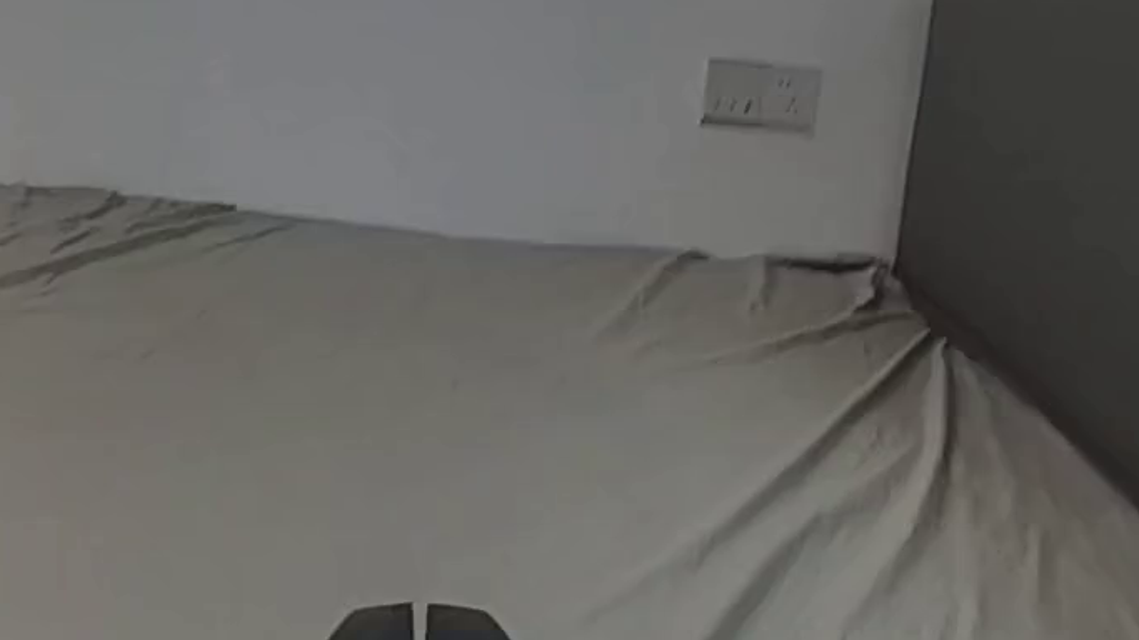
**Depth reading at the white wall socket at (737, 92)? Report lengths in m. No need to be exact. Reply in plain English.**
Depth: 1.34 meters.

